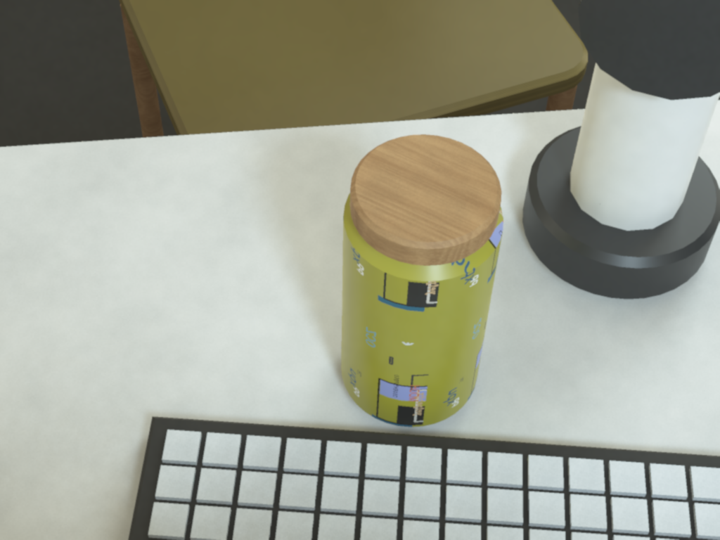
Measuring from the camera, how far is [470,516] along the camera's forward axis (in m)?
0.57

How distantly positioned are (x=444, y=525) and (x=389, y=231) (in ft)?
0.49

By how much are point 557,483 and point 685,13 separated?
0.22 m

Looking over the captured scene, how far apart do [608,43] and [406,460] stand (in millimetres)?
212

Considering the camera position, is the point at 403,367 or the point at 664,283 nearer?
the point at 403,367

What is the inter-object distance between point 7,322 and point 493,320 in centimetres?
25.3

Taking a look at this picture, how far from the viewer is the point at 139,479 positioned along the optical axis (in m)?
0.60

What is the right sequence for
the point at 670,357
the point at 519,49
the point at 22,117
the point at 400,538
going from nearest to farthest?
the point at 400,538, the point at 670,357, the point at 519,49, the point at 22,117

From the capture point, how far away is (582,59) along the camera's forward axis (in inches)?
51.99

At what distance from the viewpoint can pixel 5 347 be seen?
2.106 ft

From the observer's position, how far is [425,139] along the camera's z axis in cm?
53.8

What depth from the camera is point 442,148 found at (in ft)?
1.75

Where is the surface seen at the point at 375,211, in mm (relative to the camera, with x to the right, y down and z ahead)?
(6, -24, 513)

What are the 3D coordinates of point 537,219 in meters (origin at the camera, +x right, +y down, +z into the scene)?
(0.094, -0.027, 0.663)

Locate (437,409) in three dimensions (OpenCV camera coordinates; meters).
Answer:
(0.037, 0.067, 0.603)

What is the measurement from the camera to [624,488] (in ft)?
1.91

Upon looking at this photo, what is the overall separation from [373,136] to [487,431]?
20.5 cm

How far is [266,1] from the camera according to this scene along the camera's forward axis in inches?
53.74

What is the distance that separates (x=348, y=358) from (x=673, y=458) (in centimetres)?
16.1

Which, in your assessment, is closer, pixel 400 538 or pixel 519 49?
pixel 400 538

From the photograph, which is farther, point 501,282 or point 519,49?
point 519,49

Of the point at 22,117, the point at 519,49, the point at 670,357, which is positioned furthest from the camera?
the point at 22,117

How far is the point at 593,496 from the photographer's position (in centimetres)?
57.9
